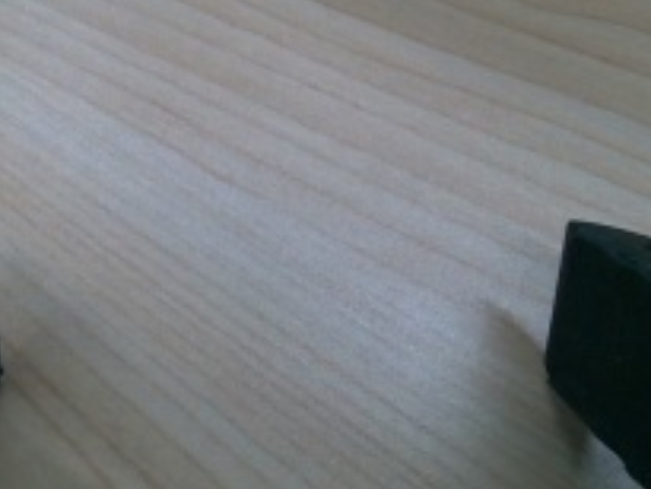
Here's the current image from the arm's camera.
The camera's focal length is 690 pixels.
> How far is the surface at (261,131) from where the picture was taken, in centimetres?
About 12 centimetres.
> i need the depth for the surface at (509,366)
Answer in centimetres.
About 11 centimetres.
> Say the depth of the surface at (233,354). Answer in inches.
About 4 inches.
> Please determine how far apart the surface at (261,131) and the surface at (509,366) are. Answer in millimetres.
About 55 millimetres.
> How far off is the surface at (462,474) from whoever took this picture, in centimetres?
About 10 centimetres.
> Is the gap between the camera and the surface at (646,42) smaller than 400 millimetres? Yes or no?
Yes.
